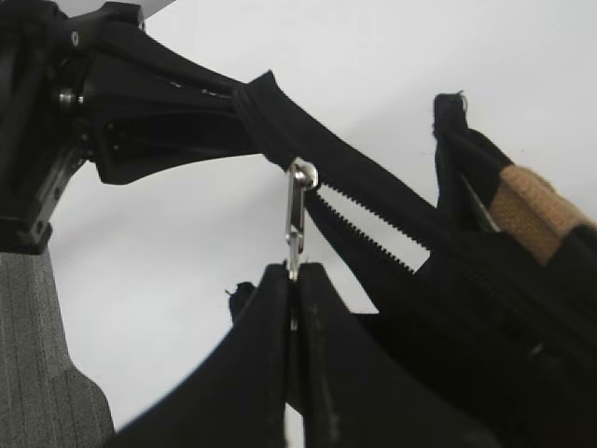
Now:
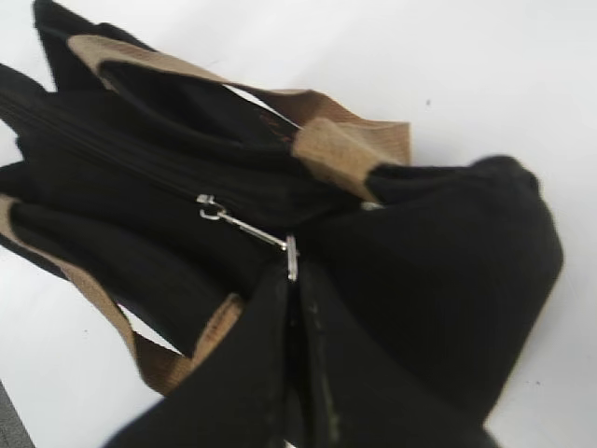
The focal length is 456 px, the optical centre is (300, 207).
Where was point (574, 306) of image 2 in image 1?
out of view
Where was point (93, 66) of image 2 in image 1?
[556, 219]
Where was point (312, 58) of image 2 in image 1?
[580, 187]
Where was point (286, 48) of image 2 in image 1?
[544, 164]
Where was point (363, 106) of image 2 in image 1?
out of view
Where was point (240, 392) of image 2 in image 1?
on the gripper
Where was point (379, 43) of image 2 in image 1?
out of view
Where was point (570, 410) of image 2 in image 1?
out of view
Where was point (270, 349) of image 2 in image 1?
on the gripper
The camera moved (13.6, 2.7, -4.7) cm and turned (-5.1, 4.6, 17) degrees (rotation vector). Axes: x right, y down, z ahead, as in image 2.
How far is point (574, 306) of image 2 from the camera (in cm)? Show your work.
Same point in image 1: out of view, so can't triangulate
Estimated depth ≈ 25.4 cm
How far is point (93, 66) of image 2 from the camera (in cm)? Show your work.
Same point in image 1: (556, 219)
Lens distortion: small
Corrected for the turn = (556, 219) rotated by (5.1, -4.6, -17) degrees = (499, 111)
Parallax in x = 499 − 93 = 406 px
Pixels from centre = 499 − 300 = 199 px
Depth = (focal length × move right − pixels from centre × move ahead) ÷ parallax = (456 × 13.6 − 199 × (-4.7)) ÷ 406 = (6201.6 − (-935.3)) ÷ 406 = 7136.9 ÷ 406 = 17.6 cm
